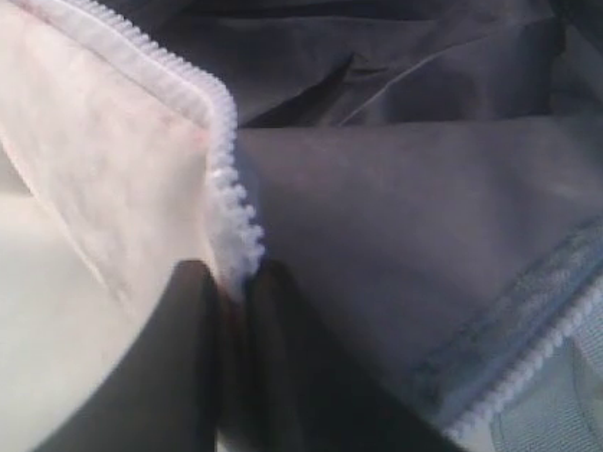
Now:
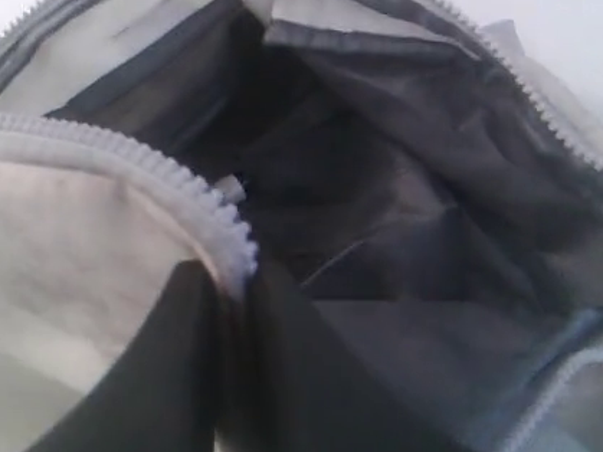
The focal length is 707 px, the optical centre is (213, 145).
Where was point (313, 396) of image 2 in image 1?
on the gripper
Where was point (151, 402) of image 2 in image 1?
on the gripper
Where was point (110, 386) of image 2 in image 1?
on the gripper
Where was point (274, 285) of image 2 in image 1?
on the gripper
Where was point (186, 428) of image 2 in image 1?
on the gripper
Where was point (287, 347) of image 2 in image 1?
on the gripper
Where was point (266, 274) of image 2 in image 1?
on the gripper
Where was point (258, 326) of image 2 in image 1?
on the gripper
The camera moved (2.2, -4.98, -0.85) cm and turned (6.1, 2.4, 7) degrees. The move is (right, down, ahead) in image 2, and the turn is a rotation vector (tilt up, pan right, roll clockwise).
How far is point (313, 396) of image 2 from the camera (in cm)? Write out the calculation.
Same point in image 1: it moves with the camera, so can't triangulate
Estimated depth ≈ 7.7 cm
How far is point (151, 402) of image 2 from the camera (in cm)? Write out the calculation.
Same point in image 1: it moves with the camera, so can't triangulate
Estimated depth ≈ 7.8 cm
